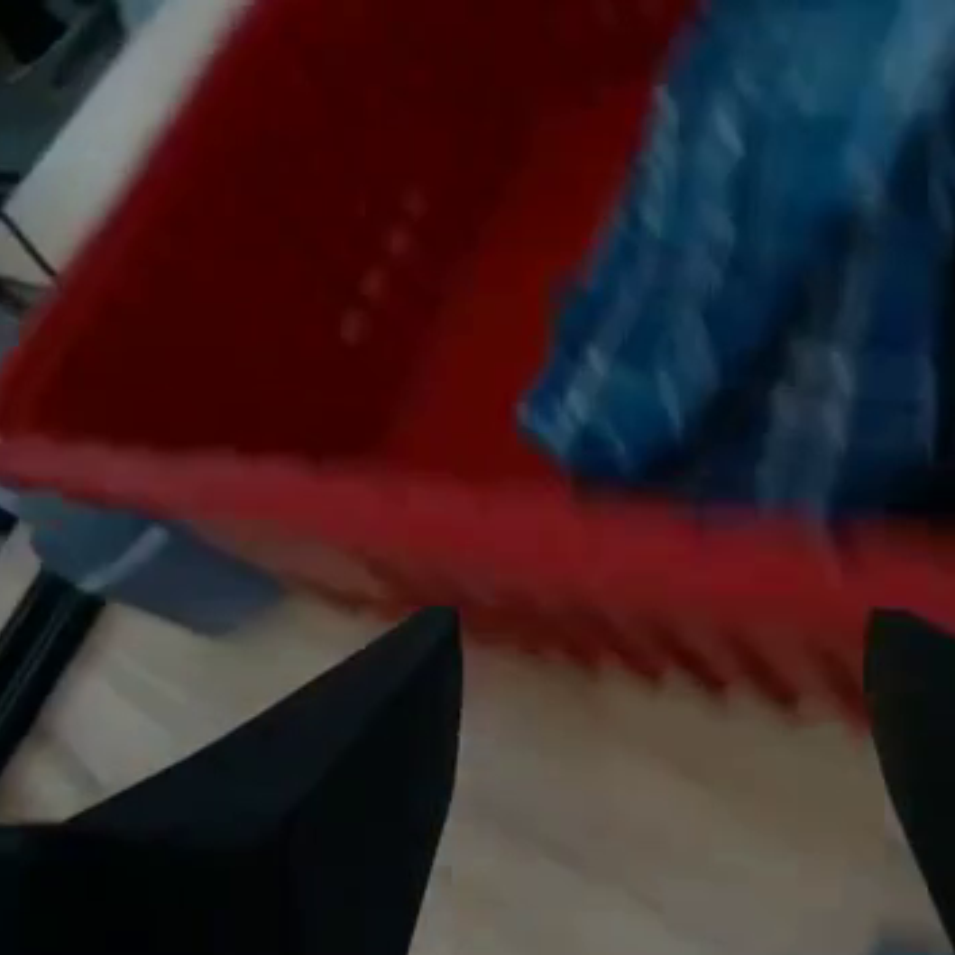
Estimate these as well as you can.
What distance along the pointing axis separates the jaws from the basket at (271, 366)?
Around 0.380 m forward.
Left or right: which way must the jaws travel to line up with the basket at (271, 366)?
I'm going with left.
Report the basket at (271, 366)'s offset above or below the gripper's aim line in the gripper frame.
It's 0.049 m down.
